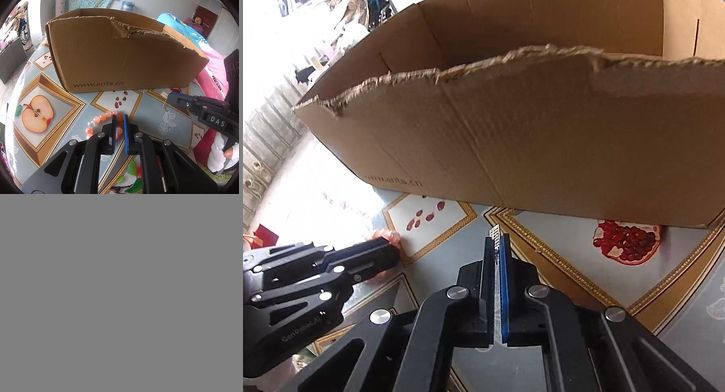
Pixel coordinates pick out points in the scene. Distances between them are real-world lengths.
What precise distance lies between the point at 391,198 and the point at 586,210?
16.9cm

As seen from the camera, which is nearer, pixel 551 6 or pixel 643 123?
pixel 643 123

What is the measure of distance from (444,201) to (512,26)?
223mm

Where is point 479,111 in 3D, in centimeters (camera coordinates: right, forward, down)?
(-0.2, 9.4, -3.3)

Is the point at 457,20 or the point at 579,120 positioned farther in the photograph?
the point at 457,20

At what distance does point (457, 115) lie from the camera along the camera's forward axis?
0.329 ft

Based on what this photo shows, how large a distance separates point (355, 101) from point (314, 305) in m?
0.108

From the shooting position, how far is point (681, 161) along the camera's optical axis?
0.076m

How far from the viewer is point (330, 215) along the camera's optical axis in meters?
0.241

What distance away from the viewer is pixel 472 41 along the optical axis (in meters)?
0.281

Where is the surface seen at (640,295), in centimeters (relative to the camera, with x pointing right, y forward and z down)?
(8.7, 11.1, 5.7)

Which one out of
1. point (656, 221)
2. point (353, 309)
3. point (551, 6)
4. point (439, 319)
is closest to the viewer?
point (439, 319)

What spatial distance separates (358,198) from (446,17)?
0.247m

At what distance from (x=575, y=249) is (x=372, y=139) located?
0.144 metres

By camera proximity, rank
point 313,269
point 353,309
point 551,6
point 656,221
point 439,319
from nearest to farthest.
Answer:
point 439,319 → point 656,221 → point 313,269 → point 353,309 → point 551,6

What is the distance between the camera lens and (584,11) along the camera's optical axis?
7.72 inches

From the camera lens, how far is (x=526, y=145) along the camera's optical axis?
0.104 m

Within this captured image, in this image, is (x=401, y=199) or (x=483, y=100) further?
(x=401, y=199)

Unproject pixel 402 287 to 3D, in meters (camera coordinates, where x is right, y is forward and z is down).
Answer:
(-0.060, 0.166, 0.067)

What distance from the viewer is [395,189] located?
8.45 inches

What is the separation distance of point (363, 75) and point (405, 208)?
143 millimetres

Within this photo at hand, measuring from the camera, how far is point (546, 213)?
0.160 meters

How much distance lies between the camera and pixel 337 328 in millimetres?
164
